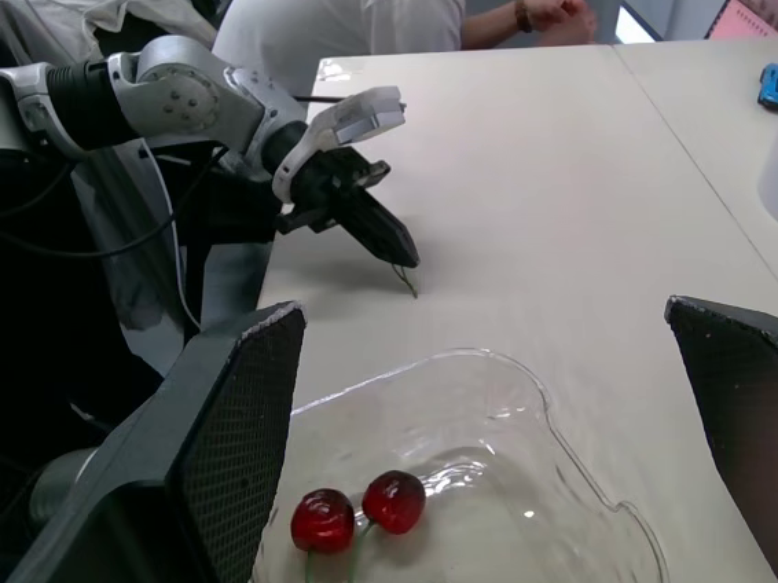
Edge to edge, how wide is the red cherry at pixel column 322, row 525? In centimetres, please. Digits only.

3.0

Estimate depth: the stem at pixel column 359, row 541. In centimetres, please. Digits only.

27.5

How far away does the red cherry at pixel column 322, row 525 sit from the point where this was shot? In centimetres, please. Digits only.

25.8

